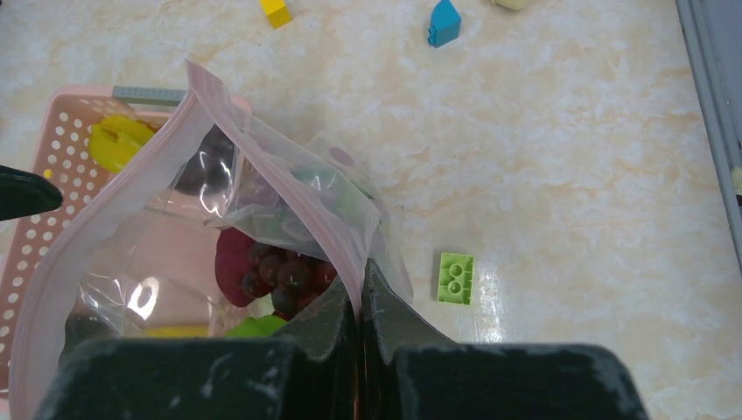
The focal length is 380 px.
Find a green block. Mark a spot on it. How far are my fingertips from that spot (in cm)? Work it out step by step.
Where the fingertips would meet: at (361, 265), depth ≈ 14.9 cm
Green block: at (455, 277), depth ≈ 35.9 cm
Ahead = object depth - fingertip depth = 35.9 - 14.9 = 21.0 cm
Right of the fingertips ≈ 8.4 cm
Down from the fingertips ≈ 4.1 cm
Distance = √(ahead² + right² + down²) = √(21.0² + 8.4² + 4.1²) = 23.0 cm
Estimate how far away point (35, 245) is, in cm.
35.2
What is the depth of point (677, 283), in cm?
35.7
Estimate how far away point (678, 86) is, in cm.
39.1
